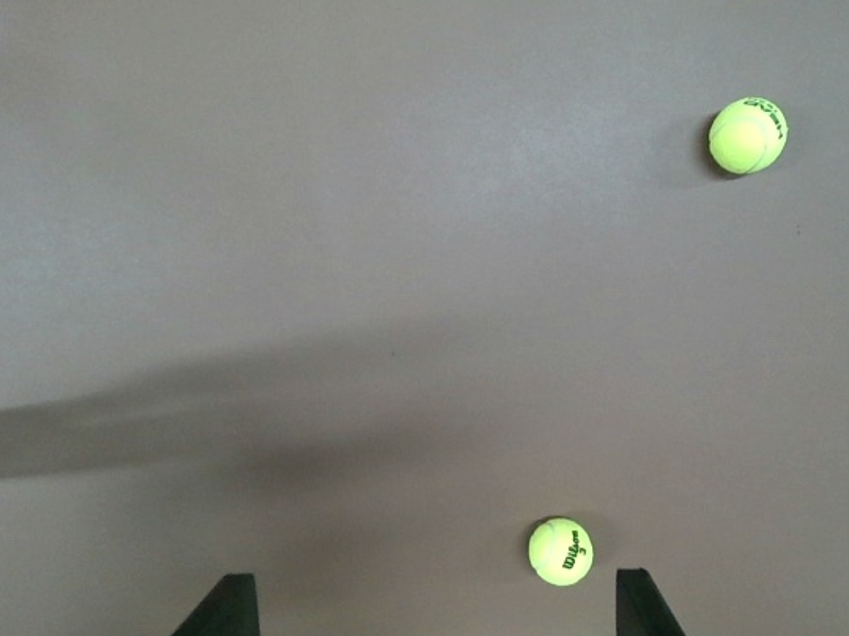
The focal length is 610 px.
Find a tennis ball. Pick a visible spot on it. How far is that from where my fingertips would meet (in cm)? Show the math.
Where the fingertips would meet: at (437, 580), depth ≈ 16.4 cm
Tennis ball: at (748, 131), depth ≈ 54.3 cm
Ahead = object depth − fingertip depth = 54.3 − 16.4 = 37.9 cm
Right of the fingertips ≈ 25.4 cm
Down from the fingertips ≈ -26.4 cm
Distance = √(ahead² + right² + down²) = √(37.9² + 25.4² + (-26.4)²) = 52.7 cm
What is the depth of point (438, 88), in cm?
58.7
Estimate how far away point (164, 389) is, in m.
0.649
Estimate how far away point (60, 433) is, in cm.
65.9
